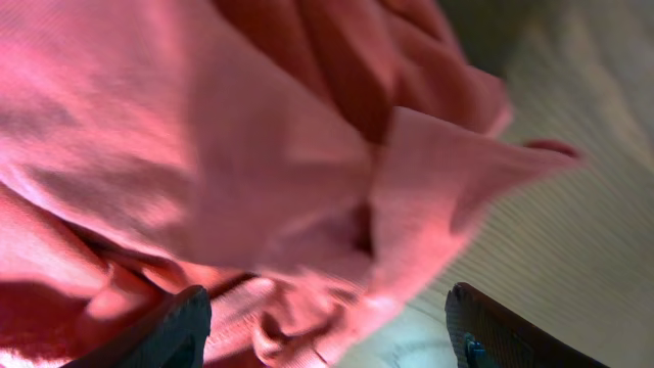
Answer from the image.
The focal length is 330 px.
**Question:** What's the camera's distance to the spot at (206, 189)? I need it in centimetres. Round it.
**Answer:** 9

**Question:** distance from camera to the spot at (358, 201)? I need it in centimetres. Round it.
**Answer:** 11

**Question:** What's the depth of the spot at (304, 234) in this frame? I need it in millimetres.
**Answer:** 100

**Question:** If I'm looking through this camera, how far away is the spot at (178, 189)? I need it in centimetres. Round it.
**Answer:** 9

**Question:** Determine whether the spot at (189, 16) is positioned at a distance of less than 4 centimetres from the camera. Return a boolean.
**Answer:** false

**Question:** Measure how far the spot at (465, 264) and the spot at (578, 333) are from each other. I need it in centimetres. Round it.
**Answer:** 17

